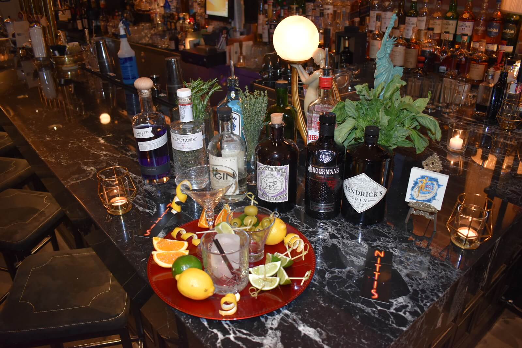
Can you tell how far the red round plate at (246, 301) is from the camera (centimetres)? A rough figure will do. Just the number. 116
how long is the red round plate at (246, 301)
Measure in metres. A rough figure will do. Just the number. 0.32
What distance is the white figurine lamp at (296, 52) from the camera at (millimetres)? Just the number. 1547
